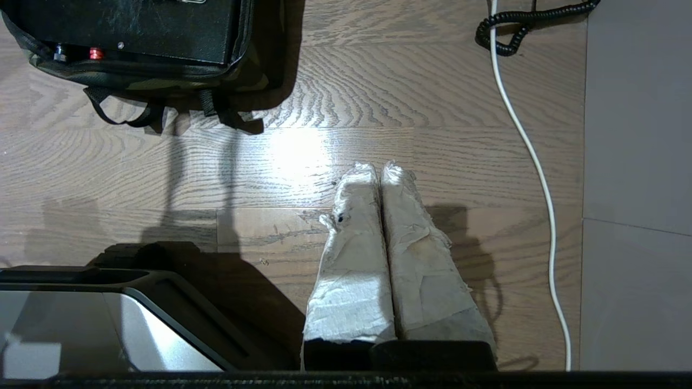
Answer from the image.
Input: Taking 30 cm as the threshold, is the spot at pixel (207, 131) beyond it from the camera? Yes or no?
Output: yes
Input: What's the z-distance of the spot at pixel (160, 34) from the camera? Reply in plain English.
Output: I'd estimate 42.4 cm.
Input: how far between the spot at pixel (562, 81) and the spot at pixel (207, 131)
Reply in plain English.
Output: Around 57.3 cm.
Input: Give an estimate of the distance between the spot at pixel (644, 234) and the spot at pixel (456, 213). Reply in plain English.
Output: Around 23.5 cm, point to point.
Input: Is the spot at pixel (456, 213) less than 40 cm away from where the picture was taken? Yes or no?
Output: no
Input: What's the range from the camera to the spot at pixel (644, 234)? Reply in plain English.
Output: Somewhere near 43.3 cm.
